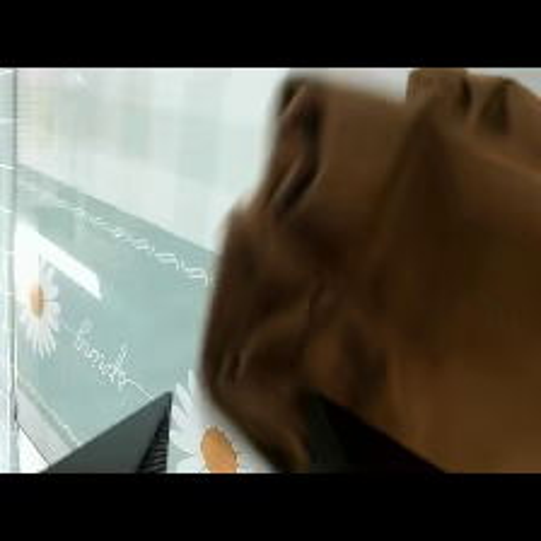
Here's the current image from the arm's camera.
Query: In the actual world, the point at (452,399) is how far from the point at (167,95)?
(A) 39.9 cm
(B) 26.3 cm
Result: (B) 26.3 cm
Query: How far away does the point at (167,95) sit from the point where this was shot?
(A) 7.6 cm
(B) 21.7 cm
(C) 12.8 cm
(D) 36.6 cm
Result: (D) 36.6 cm
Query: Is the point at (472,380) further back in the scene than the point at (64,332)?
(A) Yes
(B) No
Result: (B) No
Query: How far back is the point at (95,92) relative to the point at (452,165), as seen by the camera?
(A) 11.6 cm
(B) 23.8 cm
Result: (B) 23.8 cm
